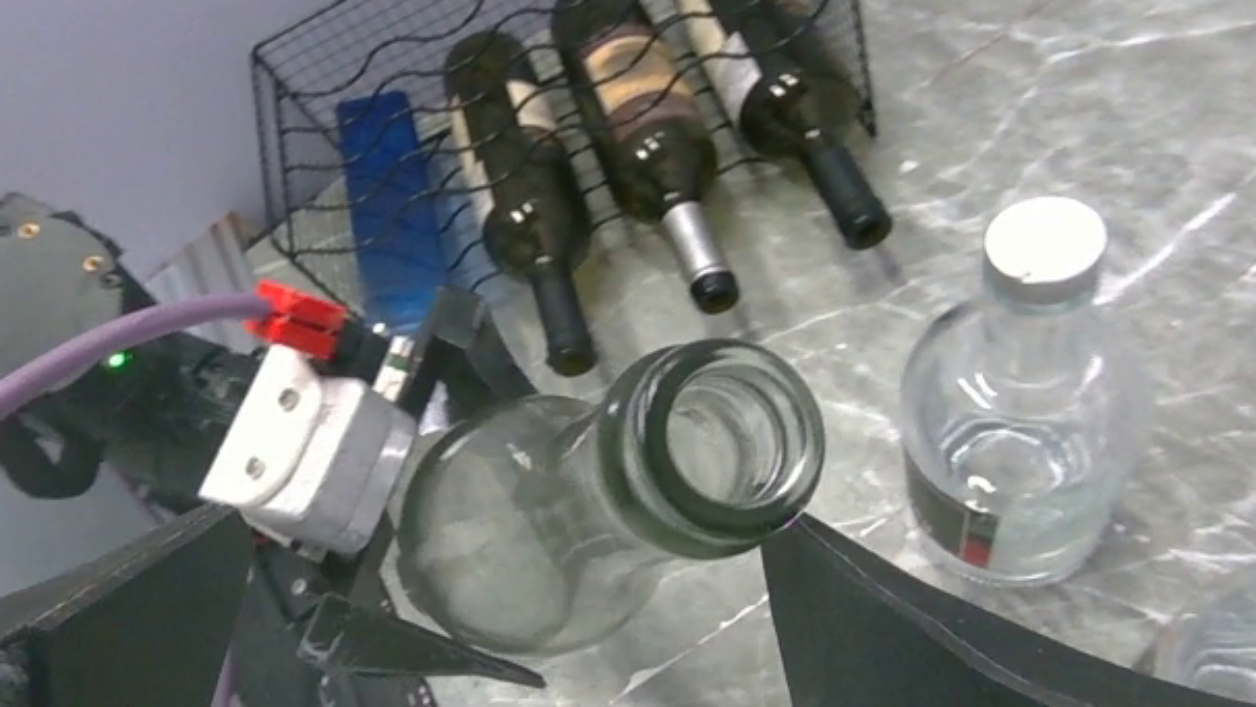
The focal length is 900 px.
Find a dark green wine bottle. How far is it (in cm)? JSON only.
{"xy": [521, 183], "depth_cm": 58.8}
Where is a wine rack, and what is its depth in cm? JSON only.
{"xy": [361, 52], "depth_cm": 76.1}
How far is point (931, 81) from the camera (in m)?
0.600
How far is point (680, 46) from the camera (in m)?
0.691
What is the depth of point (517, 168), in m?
0.591
